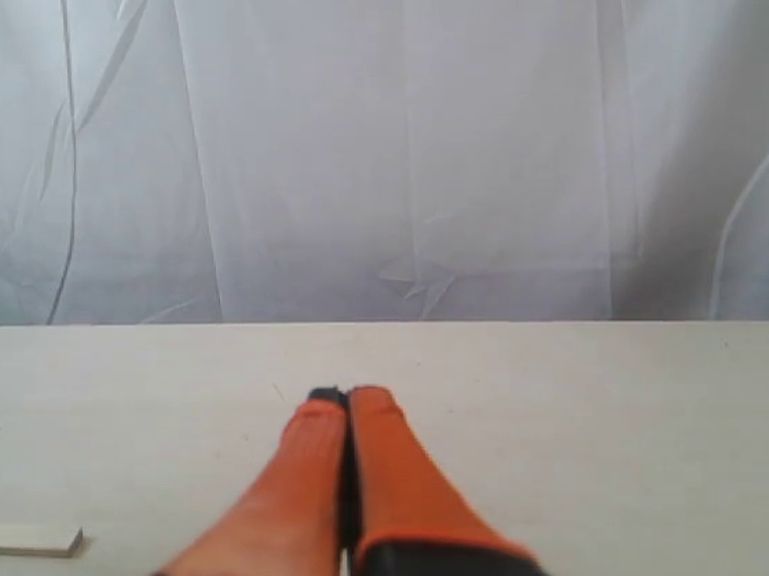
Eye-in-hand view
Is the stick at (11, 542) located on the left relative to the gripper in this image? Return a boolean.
true
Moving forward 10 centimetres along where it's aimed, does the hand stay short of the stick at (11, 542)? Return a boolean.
true
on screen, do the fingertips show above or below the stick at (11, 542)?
above
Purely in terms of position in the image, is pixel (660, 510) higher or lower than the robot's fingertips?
lower
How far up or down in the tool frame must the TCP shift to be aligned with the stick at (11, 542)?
25.2 centimetres down
